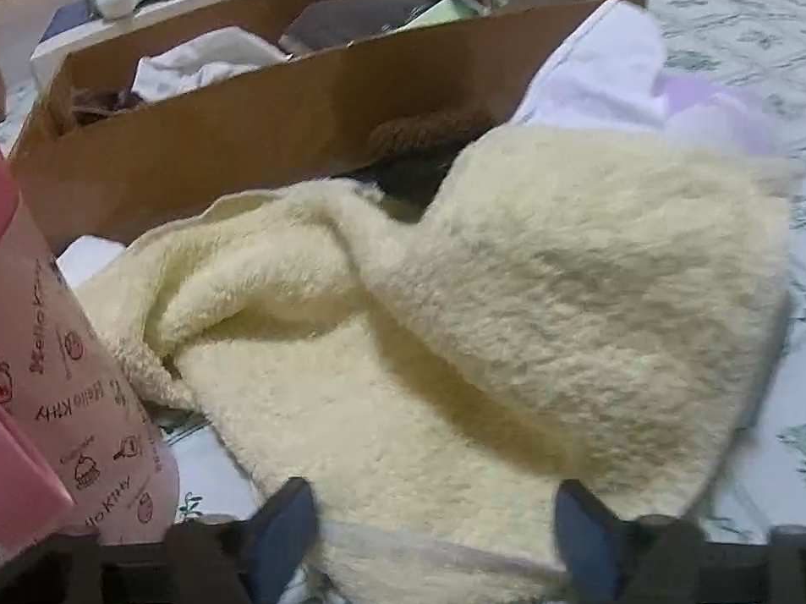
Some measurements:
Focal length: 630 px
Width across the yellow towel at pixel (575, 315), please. roughly 10.0 cm
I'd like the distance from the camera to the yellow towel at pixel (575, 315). roughly 14.9 cm
